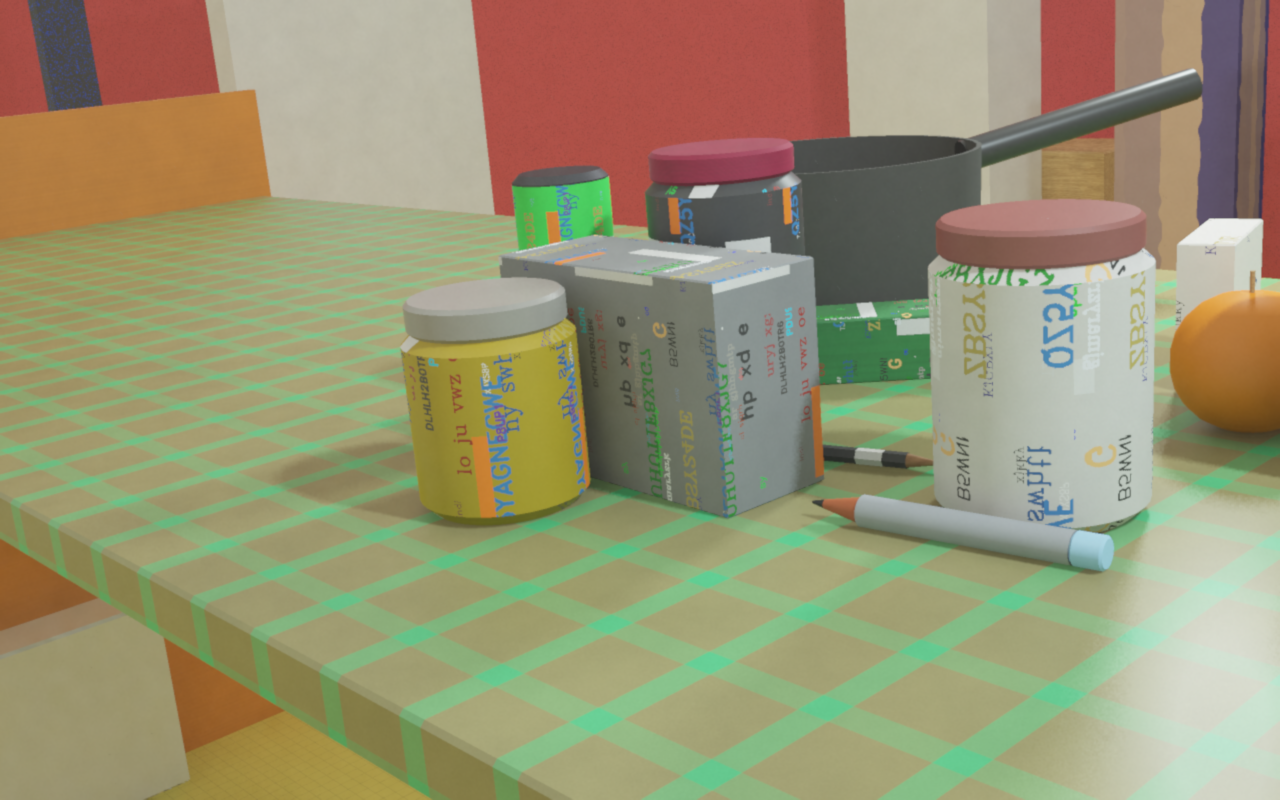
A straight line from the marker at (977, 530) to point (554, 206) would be thirty-one centimetres long.
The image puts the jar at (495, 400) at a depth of sixty-one centimetres.
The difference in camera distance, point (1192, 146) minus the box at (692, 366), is one hundred fifty-seven centimetres.
